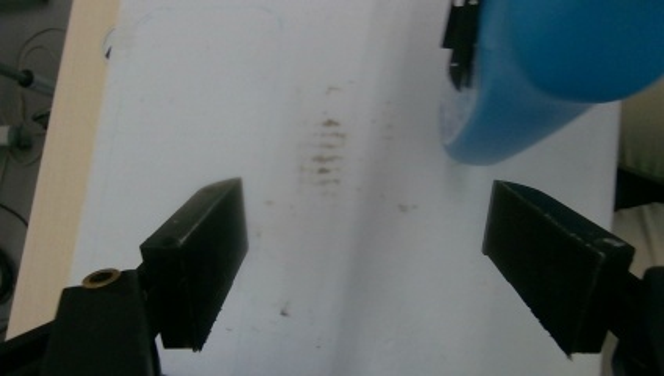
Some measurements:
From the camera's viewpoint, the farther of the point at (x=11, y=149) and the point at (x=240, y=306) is the point at (x=11, y=149).
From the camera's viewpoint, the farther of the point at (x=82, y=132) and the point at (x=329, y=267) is the point at (x=82, y=132).
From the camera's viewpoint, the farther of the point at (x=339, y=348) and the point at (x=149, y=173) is the point at (x=149, y=173).
